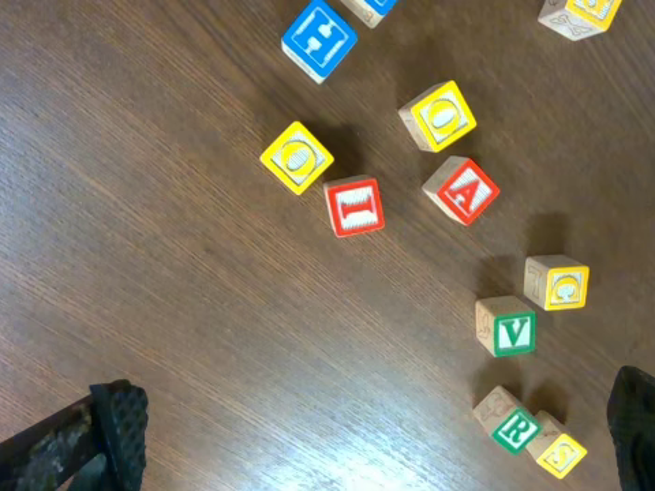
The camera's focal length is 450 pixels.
If the yellow-faced cube located at <298, 158> and the yellow cube located at <558, 452> swapped places, which way would the yellow-faced cube located at <298, 158> have to move across the image, right or left?
(A) left (B) right
(B)
A speaker who always confuses left and right asks for 'the left one' of the yellow-faced cube located at <298, 158> and the yellow cube located at <558, 452> in this picture. Which do they actually want, the yellow cube located at <558, 452> or the yellow-faced cube located at <298, 158>?
(A) the yellow cube (B) the yellow-faced cube
(A)
